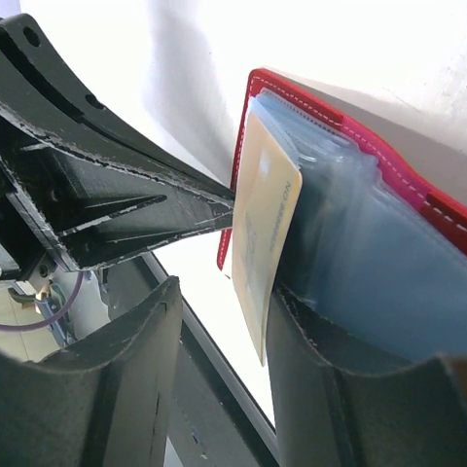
Tell me whether the tan card at x=269, y=177 is left or right of the end effector.
Right
How far ahead, along the approach direction, is the tan card at x=269, y=177 from the gripper fingers?
About 0.5 inches
